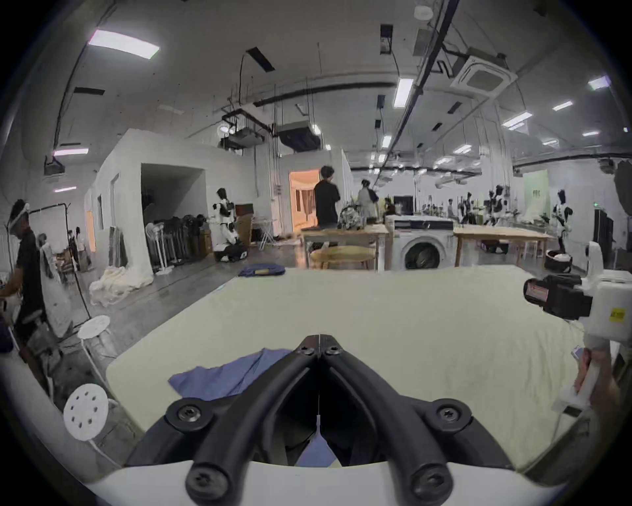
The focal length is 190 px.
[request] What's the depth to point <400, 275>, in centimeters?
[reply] roughly 102.2 centimeters
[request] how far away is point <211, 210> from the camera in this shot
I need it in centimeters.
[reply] roughly 455.1 centimeters
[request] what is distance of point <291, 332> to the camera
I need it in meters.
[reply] roughly 0.579 meters
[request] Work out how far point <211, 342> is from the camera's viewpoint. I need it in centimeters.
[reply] roughly 50.0 centimeters
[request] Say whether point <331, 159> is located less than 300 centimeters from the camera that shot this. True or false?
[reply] false
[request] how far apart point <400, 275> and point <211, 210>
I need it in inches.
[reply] roughly 198.4 inches
